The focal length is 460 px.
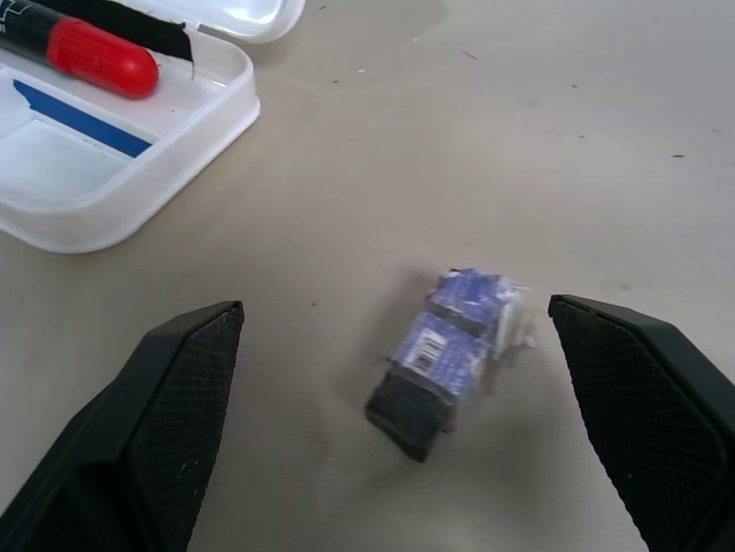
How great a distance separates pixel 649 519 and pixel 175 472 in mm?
71

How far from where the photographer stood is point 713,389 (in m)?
0.061

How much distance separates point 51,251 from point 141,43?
9.1cm

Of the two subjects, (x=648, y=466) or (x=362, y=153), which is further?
(x=362, y=153)

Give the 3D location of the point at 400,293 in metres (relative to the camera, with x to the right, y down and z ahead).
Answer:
(0.011, 0.005, 0.127)

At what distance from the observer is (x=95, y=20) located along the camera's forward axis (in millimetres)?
170

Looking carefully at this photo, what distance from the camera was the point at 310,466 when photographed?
0.326 feet

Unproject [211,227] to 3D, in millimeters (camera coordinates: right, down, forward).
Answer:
(-45, -14, 136)

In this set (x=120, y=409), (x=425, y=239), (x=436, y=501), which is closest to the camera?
(x=120, y=409)

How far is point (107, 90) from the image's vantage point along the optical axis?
0.542 feet

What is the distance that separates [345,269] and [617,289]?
0.076m

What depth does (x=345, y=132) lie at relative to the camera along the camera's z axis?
16.4 cm

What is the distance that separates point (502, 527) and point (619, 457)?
3.1 centimetres

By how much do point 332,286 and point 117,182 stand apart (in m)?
0.066

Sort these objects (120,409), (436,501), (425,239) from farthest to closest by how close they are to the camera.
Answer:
(425,239)
(436,501)
(120,409)

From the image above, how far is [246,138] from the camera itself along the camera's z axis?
0.161m

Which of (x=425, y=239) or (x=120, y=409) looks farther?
(x=425, y=239)

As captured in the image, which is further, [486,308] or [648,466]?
[486,308]

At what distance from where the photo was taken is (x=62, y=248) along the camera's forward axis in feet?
0.421

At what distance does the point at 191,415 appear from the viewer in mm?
71

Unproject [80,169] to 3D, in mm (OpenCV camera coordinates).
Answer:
(-93, -35, 148)

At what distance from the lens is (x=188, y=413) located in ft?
0.232

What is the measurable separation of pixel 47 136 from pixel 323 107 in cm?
9.8
